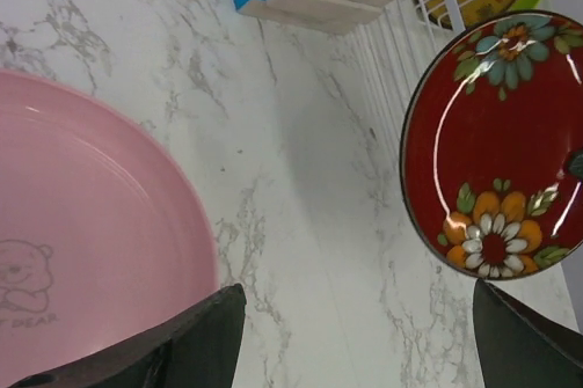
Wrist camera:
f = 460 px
In image coordinates, is the end effector's position left of the red floral plate at (525, 90)?
A) Yes
B) No
A
What horizontal direction, left or right, takes the pink plate at (101, 249) to the red floral plate at (525, 90) in this picture?
A) left
B) right
B
For moving the pink plate at (101, 249) to the red floral plate at (525, 90), state the direction in the image: up or down.
A) up
B) down
A
Moving forward 40 mm, would the gripper's fingertips stop short of the pink plate at (101, 249)?
A) Yes
B) No
A
